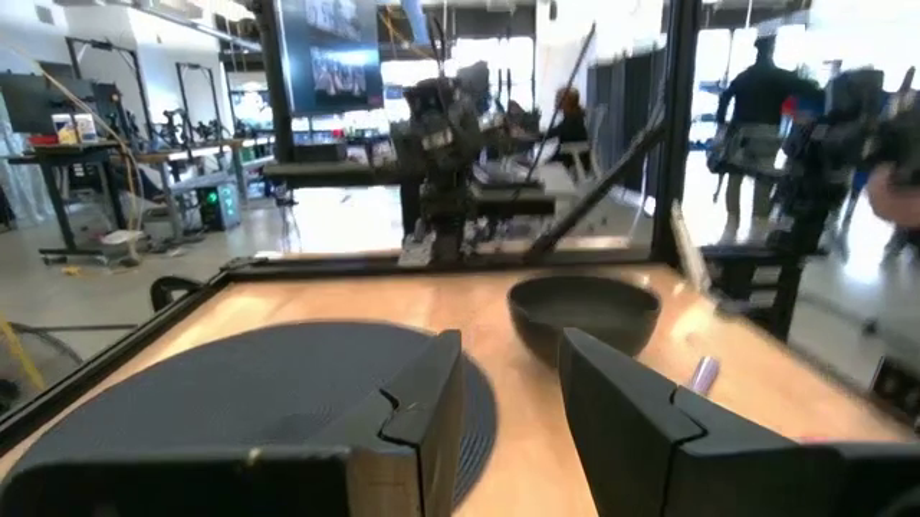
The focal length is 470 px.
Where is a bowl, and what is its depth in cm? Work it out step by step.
Location: (595, 303)
Edge pixels: (514, 325), (658, 307)
Apparent size = √((658 − 514)² + (325 − 307)²) = 145 px
Physical size ≈ 14.3 cm
Depth = focal length × physical size / apparent size = 470 × 14.3 / 145 = 46.4 cm
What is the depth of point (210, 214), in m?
4.693
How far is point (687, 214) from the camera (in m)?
0.724
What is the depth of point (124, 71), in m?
4.414
